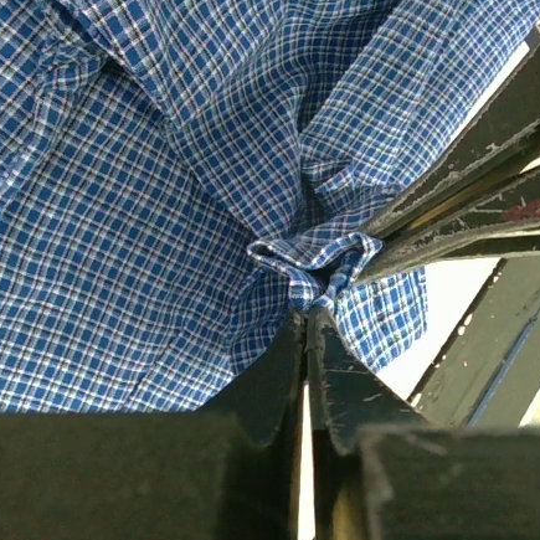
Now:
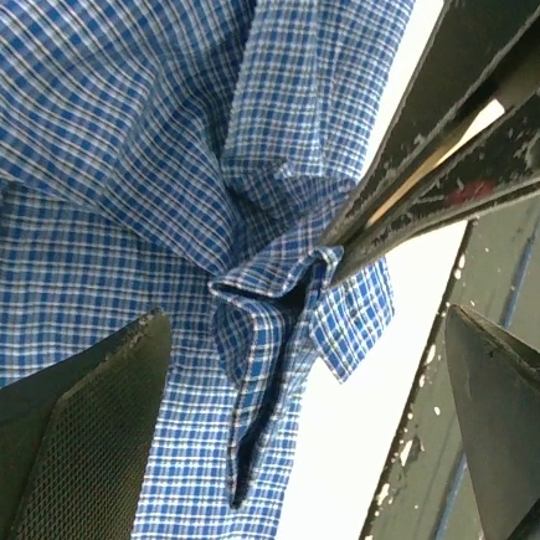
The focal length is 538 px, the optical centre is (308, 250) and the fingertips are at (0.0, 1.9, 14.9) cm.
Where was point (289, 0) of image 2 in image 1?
[435, 0]
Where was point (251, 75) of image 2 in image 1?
[367, 60]
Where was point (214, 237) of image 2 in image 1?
[279, 212]
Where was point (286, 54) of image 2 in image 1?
[408, 51]
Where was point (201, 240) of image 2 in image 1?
[265, 210]
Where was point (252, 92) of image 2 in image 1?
[360, 77]
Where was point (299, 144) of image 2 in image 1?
[380, 147]
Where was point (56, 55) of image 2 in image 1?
out of view
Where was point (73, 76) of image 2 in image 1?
out of view
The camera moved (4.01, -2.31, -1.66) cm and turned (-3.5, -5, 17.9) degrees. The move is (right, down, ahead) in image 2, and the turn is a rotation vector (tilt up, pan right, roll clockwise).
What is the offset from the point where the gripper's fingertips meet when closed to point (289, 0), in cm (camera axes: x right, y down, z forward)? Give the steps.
Same point in image 1: (435, 0)
Lens distortion: small
Without the rotation = (435, 0) rotated by (3.5, 5, -17.9) degrees = (396, -82)
Shift in x = 396 − 289 = 107 px
Pixels from centre = 396 − 308 = 88 px
Depth = (focal length × move right − pixels from centre × move ahead) / shift = (538 × 4.01 − 88 × (-1.66)) / 107 = (2157.38 − (-146.08)) / 107 = 2303.46 / 107 = 21.5 cm
Right of the camera = (x − centre x) × depth / focal length = (289 − 308) × 21.5 / 538 = -0.8 cm
Down from the camera = (y − centre y) × depth / focal length = (0 − 250) × 21.5 / 538 = -10.0 cm
Offset = (right, down, depth) − fingertips = (-0.8, -10.0, 21.5) − (0.0, 1.9, 14.9) = (-0.8, -11.9, 6.6) cm
Between the fingers? no
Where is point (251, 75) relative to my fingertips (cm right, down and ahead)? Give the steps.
Same point in image 1: (367, 60)
Lens distortion: small
Without the rotation = (367, 60) rotated by (3.5, 5, -17.9) degrees = (347, 4)
Shift in x = 347 − 251 = 96 px
Pixels from centre = 347 − 308 = 39 px
Depth = (focal length × move right − pixels from centre × move ahead) / shift = (538 × 4.01 − 39 × (-1.66)) / 96 = (2157.38 − (-64.74)) / 96 = 2222.12 / 96 = 23.1 cm
Right of the camera = (x − centre x) × depth / focal length = (251 − 308) × 23.1 / 538 = -2.4 cm
Down from the camera = (y − centre y) × depth / focal length = (75 − 250) × 23.1 / 538 = -7.5 cm
Offset = (right, down, depth) − fingertips = (-2.4, -7.5, 23.1) − (0.0, 1.9, 14.9) = (-2.4, -9.4, 8.2) cm
Between the fingers? no
